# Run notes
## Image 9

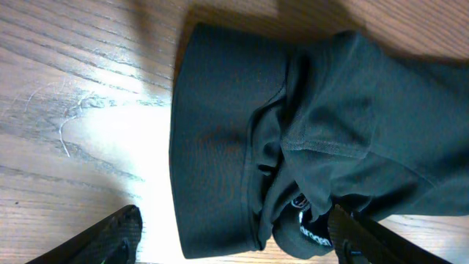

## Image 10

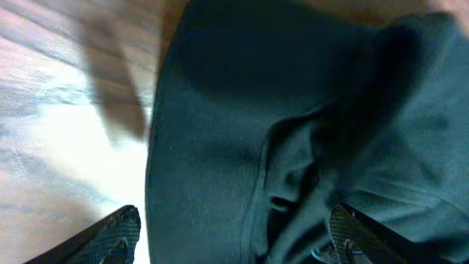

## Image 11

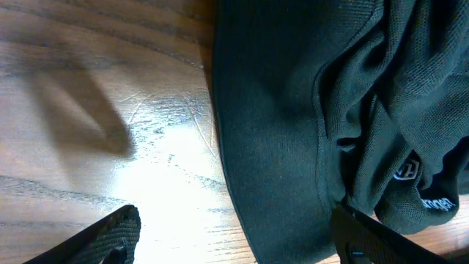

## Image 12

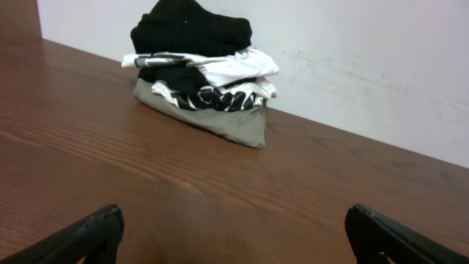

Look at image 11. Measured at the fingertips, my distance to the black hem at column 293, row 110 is 59 mm.
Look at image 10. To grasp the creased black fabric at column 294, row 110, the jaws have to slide right.
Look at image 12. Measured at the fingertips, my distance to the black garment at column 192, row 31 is 398 mm.
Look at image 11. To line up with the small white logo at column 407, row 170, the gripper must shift right.
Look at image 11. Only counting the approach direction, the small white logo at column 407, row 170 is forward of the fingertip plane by 40 mm.
